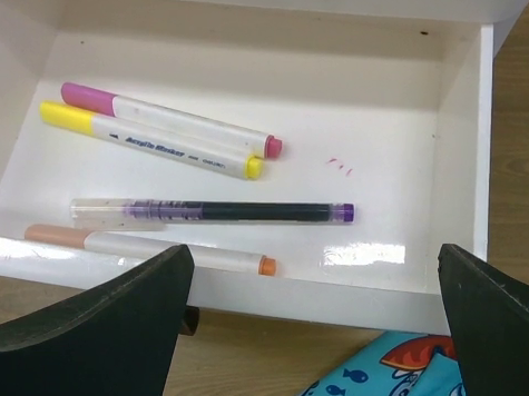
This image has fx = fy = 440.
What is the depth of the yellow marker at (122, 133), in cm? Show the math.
Real span ≈ 12.4 cm
Opposite edges: (41, 113), (261, 169)
Span in the image = √((261 - 41)² + (169 - 113)²) = 227 px
Distance = focal length · real span / span in the image = 440 · 12.4 / 227 = 24.0 cm
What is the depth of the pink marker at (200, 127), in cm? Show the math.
Real span ≈ 12.4 cm
Opposite edges: (62, 90), (281, 150)
Span in the image = √((281 - 62)² + (150 - 90)²) = 227 px
Distance = focal length · real span / span in the image = 440 · 12.4 / 227 = 24.0 cm
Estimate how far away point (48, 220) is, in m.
0.220
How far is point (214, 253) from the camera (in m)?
0.214
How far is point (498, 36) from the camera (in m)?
0.202
